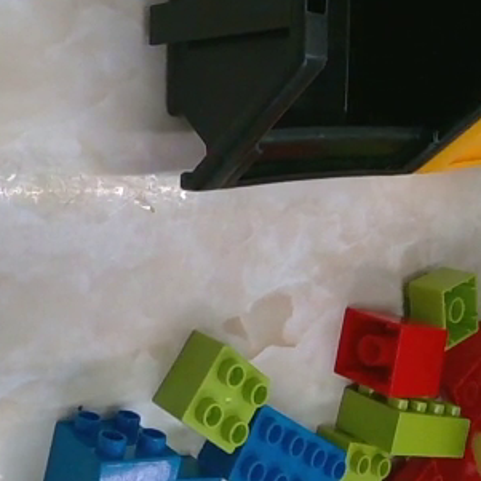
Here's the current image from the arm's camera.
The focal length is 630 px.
### Sweeping your eyes across this photo in one direction, from which side, left or right, should you start so that the square lime-green brick at (213, 390) is seen before the longer blue lego at (111, 470)?
Right.

### If the square lime-green brick at (213, 390) started tipping sideways toward the longer blue lego at (111, 470), which side of the square lime-green brick at (213, 390), left or right as the camera sees it, would need a brace?
Left.

